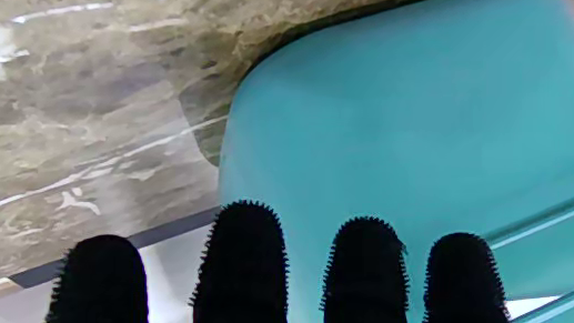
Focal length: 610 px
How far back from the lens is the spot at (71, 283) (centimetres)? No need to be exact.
11
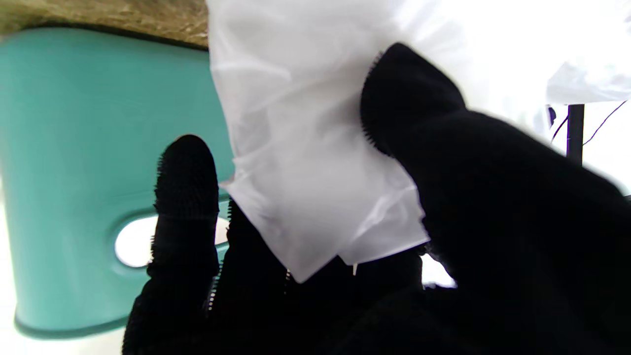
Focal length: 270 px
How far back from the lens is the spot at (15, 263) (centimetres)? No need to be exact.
13
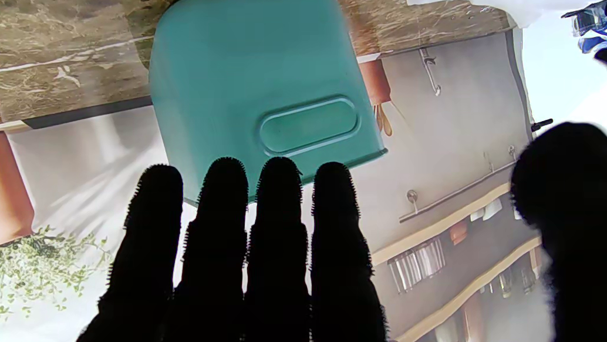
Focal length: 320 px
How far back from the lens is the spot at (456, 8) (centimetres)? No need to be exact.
48
